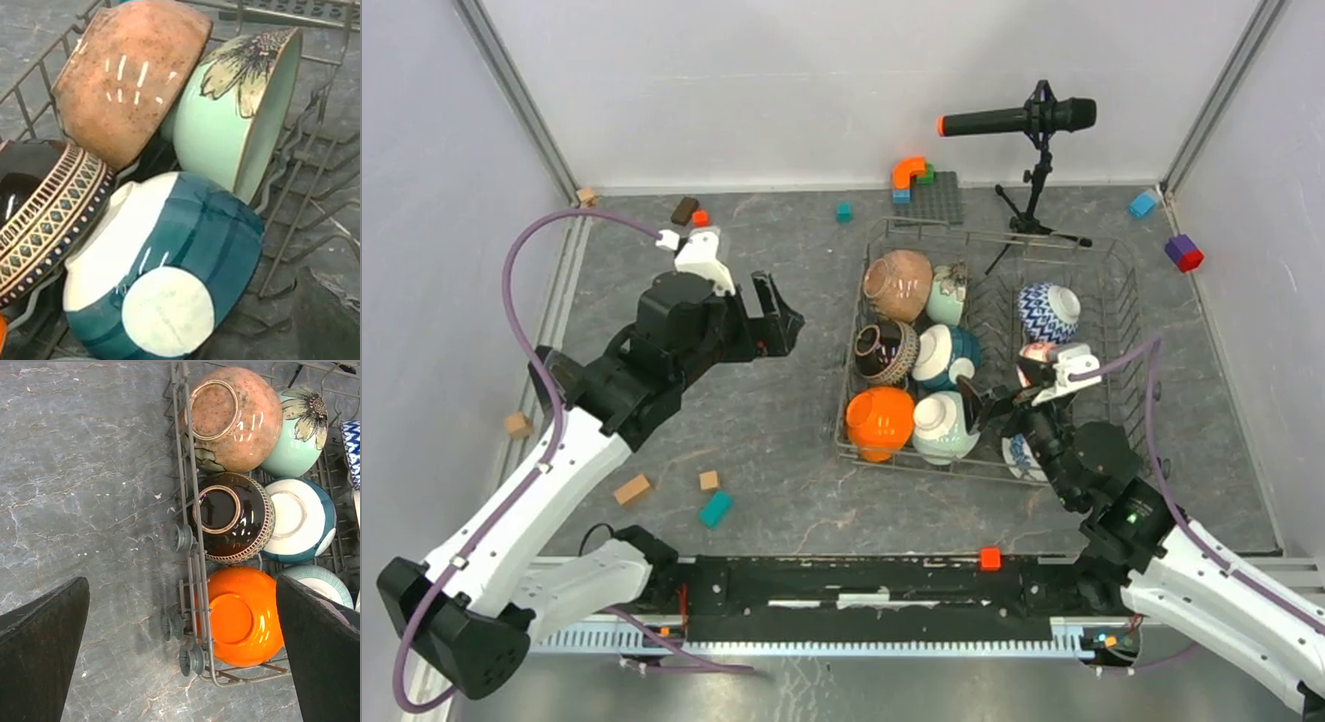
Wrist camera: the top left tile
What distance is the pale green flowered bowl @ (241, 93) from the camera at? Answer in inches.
12.7
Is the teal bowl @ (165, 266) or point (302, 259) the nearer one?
teal bowl @ (165, 266)
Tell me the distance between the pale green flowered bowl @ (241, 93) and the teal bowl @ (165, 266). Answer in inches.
4.3
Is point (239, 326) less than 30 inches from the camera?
Yes.
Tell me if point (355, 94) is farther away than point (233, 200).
Yes.
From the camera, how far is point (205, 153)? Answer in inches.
13.0
